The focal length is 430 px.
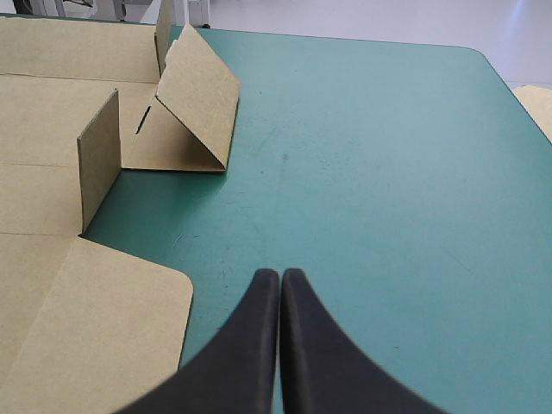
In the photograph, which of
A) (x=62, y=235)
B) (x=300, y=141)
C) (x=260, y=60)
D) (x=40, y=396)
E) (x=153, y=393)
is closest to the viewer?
(x=153, y=393)

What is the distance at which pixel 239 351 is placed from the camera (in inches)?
3.05

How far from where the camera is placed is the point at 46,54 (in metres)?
0.571

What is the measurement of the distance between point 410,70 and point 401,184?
0.283 meters

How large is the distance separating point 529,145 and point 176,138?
40.6cm

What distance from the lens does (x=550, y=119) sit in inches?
23.88

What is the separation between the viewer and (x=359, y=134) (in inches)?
19.61

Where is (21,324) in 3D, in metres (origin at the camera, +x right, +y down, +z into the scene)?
(-0.171, 0.093, 0.290)

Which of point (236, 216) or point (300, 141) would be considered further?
point (300, 141)

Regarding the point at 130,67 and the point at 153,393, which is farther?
the point at 130,67

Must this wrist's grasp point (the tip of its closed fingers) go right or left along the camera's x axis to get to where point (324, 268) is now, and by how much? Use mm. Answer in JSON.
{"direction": "right", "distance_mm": 39}

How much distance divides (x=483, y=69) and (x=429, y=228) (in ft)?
1.294

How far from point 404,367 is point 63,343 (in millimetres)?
224

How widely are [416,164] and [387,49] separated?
1.029 feet

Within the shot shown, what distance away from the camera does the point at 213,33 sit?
2.335 ft

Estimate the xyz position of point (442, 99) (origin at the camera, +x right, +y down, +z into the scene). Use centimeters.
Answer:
(22.4, -11.7, 57.5)

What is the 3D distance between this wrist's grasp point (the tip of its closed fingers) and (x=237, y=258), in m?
0.226

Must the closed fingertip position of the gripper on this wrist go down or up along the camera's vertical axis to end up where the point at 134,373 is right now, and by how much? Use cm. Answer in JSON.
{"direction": "down", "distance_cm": 8.5}

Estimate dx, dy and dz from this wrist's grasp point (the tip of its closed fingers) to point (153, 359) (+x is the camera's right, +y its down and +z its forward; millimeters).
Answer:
(-80, 79, 155)

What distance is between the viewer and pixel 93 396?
25.7cm

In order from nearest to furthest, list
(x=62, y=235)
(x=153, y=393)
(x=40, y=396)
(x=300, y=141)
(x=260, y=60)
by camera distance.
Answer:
(x=153, y=393)
(x=40, y=396)
(x=62, y=235)
(x=300, y=141)
(x=260, y=60)

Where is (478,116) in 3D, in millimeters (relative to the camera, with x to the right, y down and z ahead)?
(260, -91, 548)

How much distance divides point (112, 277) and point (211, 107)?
0.211m

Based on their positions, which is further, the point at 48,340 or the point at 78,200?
the point at 78,200

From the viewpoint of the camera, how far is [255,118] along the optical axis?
1.684 ft

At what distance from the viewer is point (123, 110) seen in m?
0.508

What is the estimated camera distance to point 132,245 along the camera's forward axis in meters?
0.350
